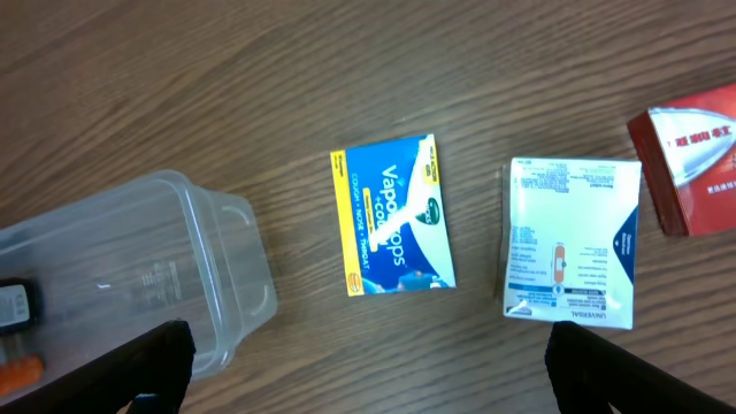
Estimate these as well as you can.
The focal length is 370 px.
- How far above or below the gripper's pointing line does the red box located at (683, 131) sit in the in-hand camera in millimetres? Roughly is fine.
- Up: 16 mm.
- How big is the sideways gap from the hand to the red box located at (683, 131), and which way in millimetres? Roughly is fine.
- Right: 201 mm.
- how far ahead of the gripper tips is the red box located at (683, 131) along its axis
In millimetres, please. Roughly is fine.
- Approx. 162 mm.
